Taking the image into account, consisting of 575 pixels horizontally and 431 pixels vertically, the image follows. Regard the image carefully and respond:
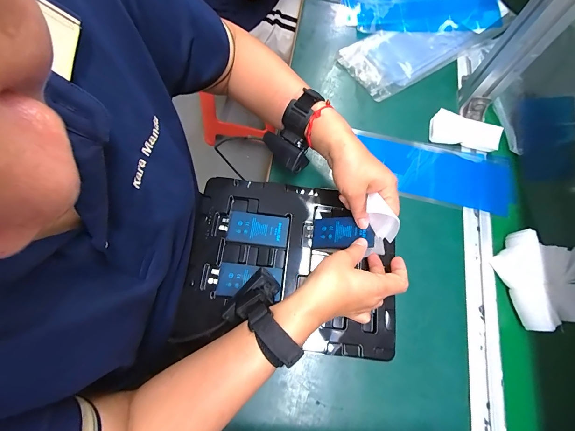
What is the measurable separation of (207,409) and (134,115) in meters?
0.259

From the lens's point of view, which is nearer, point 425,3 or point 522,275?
point 522,275

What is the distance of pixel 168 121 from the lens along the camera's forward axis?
28.9cm

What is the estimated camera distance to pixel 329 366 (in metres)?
0.374

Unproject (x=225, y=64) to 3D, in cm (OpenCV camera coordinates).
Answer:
(-7.5, -18.2, 35.9)

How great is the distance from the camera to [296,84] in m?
0.374

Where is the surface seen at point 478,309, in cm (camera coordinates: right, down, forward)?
(26.0, 12.8, 40.6)

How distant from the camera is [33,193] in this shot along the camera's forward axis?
69mm

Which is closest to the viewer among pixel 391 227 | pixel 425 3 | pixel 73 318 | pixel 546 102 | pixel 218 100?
pixel 73 318

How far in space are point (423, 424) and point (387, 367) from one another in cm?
7.2

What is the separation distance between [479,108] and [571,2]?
16.3cm

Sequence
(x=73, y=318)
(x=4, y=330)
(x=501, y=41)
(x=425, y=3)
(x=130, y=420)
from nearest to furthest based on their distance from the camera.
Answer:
(x=4, y=330)
(x=73, y=318)
(x=130, y=420)
(x=501, y=41)
(x=425, y=3)

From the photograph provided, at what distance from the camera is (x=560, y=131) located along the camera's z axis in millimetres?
469

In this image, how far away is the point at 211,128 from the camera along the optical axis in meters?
1.116

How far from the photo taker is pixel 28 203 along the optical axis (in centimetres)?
6.9

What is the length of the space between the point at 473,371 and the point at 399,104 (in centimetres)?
41.1

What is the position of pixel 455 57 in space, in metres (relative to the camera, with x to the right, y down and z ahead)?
(0.298, -0.279, 0.527)

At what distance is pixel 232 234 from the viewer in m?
0.416

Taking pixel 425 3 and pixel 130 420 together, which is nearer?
pixel 130 420

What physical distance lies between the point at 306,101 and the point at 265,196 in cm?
14.0

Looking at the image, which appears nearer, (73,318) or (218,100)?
(73,318)

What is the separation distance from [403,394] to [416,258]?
0.572 ft

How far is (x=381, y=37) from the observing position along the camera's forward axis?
0.533m
